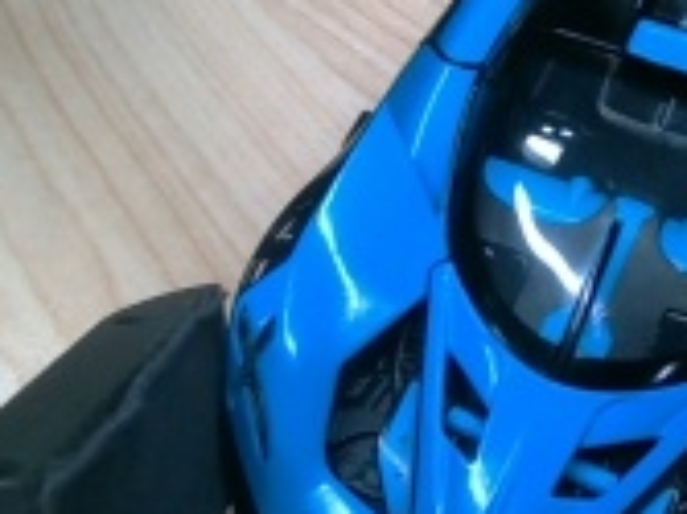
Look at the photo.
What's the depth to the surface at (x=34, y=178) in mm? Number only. 138
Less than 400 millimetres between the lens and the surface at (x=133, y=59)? yep
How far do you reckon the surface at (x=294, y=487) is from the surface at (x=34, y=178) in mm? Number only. 78
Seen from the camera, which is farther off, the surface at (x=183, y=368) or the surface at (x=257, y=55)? surface at (x=257, y=55)
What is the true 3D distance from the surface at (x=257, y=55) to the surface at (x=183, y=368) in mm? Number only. 74
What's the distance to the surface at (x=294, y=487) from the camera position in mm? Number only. 78
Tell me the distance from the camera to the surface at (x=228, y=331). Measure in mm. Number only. 90
